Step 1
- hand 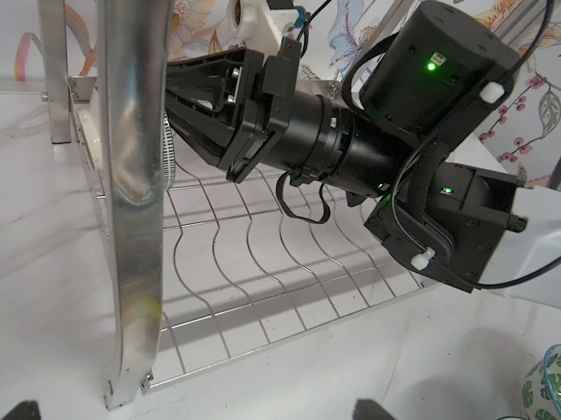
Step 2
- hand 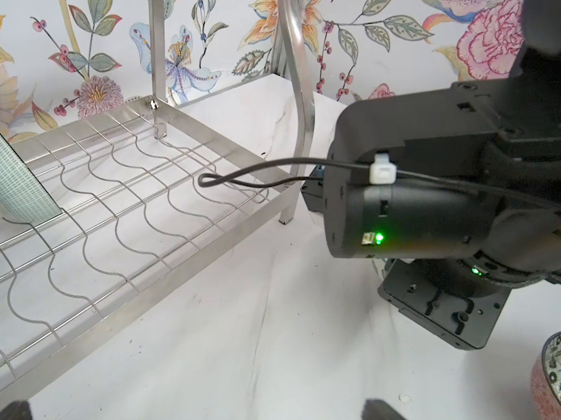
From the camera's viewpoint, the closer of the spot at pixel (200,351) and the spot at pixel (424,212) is the spot at pixel (424,212).
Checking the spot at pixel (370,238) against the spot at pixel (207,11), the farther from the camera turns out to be the spot at pixel (207,11).
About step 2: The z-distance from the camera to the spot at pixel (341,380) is thirty-two centimetres.
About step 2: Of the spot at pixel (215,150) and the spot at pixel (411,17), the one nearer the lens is the spot at pixel (215,150).
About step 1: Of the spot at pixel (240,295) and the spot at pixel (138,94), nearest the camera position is the spot at pixel (138,94).
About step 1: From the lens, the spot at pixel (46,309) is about twenty-four centimetres away.
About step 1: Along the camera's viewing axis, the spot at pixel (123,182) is eleven centimetres out.
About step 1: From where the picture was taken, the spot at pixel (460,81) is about twenty-three centimetres away.
